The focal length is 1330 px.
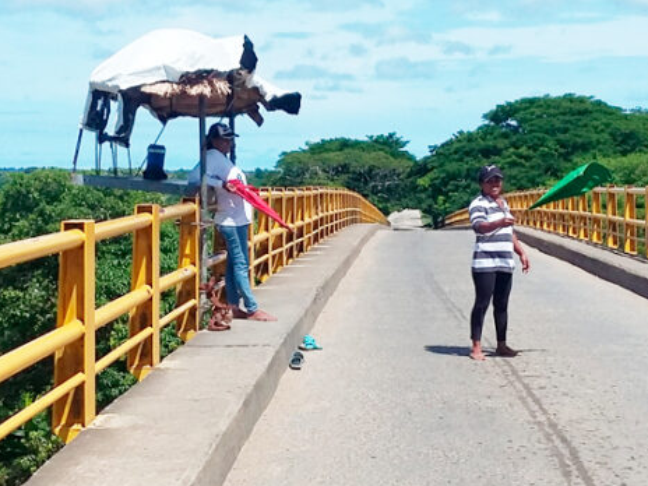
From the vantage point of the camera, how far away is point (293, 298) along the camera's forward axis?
1446 centimetres

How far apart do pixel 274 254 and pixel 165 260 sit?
20.3 meters

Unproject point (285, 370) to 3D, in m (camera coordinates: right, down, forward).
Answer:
(-0.31, 1.05, 10.94)

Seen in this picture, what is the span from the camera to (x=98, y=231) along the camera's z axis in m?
7.64

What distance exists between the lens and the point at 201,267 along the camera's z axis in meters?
11.5

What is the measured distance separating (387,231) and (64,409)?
1443 inches

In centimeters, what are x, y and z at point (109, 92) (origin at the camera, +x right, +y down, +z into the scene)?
(-185, -130, 1159)

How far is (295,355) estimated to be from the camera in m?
11.3

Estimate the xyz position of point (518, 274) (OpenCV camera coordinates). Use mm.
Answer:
(3105, 501, 21083)

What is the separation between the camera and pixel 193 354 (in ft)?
33.7

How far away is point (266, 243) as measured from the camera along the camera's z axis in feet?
54.6

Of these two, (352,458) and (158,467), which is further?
(352,458)

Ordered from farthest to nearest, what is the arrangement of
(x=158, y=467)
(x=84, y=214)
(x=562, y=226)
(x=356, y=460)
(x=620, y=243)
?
(x=84, y=214), (x=562, y=226), (x=620, y=243), (x=356, y=460), (x=158, y=467)

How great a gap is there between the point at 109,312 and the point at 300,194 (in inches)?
558

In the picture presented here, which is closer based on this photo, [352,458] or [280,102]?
[352,458]

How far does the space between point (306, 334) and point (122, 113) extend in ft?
9.40

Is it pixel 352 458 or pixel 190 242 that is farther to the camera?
pixel 190 242

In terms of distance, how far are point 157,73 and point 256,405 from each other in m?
3.74

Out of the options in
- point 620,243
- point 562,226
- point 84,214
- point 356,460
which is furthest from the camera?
point 84,214

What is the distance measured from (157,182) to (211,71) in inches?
44.6

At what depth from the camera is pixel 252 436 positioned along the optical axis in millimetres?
8435

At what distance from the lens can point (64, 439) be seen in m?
7.61

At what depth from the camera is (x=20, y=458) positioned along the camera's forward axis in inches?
1145
